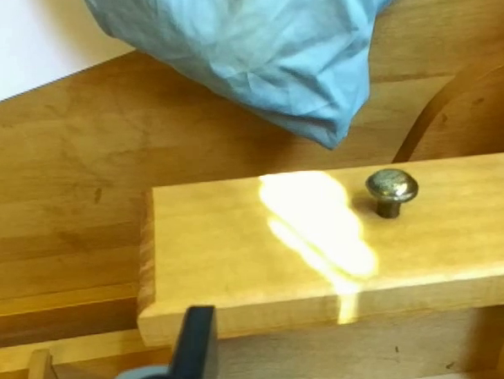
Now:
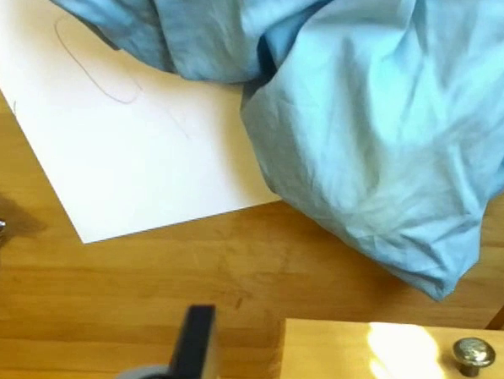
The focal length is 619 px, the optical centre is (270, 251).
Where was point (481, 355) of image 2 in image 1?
[402, 188]
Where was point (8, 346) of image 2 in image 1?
out of view
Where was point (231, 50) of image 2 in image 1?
out of view
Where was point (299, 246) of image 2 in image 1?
[158, 113]
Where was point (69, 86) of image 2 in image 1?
out of view
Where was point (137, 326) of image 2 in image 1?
out of view
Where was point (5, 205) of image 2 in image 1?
out of view
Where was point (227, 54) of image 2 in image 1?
out of view
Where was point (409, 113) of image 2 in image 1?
out of view
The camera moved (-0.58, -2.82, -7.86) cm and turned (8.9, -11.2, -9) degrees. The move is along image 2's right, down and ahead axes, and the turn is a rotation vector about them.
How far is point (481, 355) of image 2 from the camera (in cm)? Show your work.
Match in image 1: (402, 188)
Lens distortion: small
Corrected for the turn = (402, 188) rotated by (-8.9, 11.2, 9) degrees = (536, 316)
Parallax in x = 536 - 481 = 55 px
Pixels from centre = 536 - 270 = 266 px
Depth = (focal length × move right - pixels from centre × move ahead) / parallax = (619 × (-0.58) - 266 × (-7.86)) / 55 = (-359.02 - (-2090.76)) / 55 = 1731.74 / 55 = 31.5 cm
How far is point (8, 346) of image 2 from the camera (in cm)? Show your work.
Match in image 1: out of view, so can't triangulate
Depth by eye ≈ 62.6 cm
